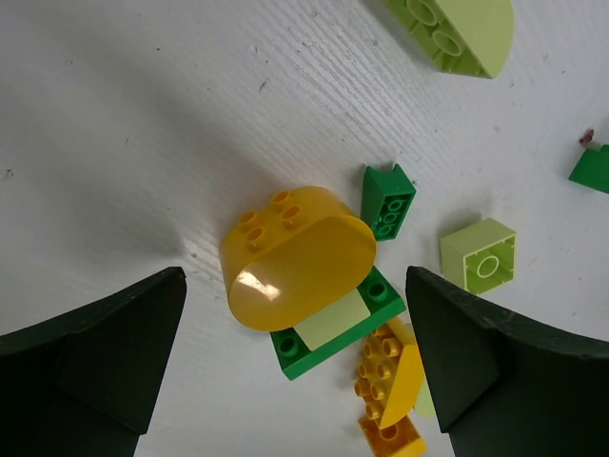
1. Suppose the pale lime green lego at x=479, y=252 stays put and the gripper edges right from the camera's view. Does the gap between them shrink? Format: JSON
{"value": "yes"}
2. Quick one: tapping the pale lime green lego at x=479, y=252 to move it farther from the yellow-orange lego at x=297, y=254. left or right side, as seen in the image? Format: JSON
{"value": "left"}
